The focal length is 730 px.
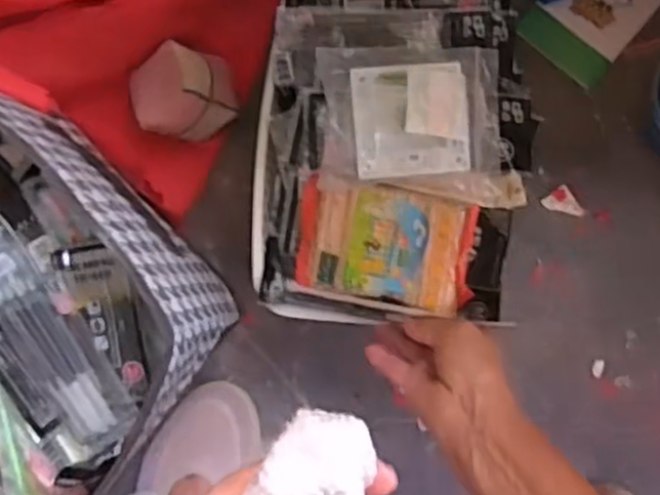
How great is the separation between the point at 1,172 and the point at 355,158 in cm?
29.0

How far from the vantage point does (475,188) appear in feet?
1.795

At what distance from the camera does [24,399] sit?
620 millimetres

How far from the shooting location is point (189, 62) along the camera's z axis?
2.126ft

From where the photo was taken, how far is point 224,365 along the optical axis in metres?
0.700

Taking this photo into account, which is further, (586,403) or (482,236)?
(586,403)

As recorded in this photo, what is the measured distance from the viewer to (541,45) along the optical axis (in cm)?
66.9

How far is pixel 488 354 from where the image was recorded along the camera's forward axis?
1.644 ft

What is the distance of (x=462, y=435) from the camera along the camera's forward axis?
1.538ft

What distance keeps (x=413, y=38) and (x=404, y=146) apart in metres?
0.095

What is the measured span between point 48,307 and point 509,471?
37.0 cm

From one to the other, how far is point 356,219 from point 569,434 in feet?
0.950

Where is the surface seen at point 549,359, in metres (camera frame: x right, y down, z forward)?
(0.201, 0.099, 0.655)

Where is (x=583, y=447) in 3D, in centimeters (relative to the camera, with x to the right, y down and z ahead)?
(23.0, 17.6, 65.7)

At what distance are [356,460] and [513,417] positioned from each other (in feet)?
0.725

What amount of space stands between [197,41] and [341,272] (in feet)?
0.919

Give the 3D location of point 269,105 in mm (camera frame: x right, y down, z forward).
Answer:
(-47, -118, 590)

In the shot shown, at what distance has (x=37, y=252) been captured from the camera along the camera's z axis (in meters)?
0.603

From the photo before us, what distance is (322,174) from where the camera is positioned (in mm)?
551
